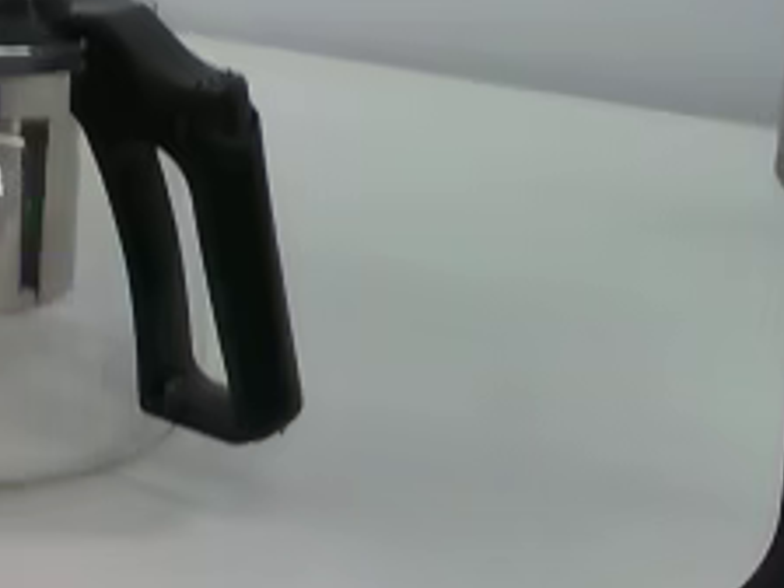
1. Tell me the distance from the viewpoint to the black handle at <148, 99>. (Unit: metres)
Approximately 0.490 m.
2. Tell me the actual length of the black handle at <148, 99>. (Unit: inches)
Approximately 4.3 in.
